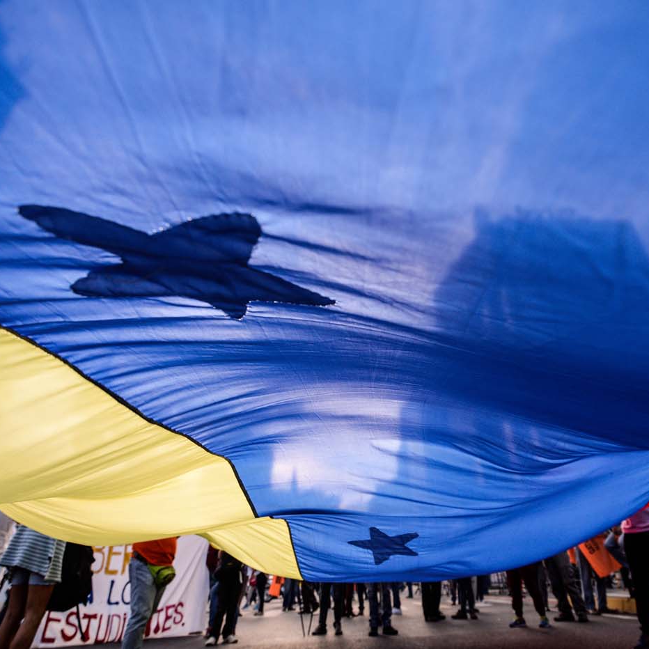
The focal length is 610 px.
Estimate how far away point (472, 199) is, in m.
1.384
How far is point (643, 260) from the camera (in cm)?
141.5
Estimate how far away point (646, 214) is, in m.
1.368
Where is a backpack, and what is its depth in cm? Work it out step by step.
Location: (74, 578)
Edge pixels: (63, 610), (83, 546)
Size in pixels = √((83 - 63)² + (610 - 546)²) = 67 px
Actual size ≈ 35.5 cm
Depth = focal length × actual size / size in pixels = 610 × 35.5 / 67 = 323.2 cm
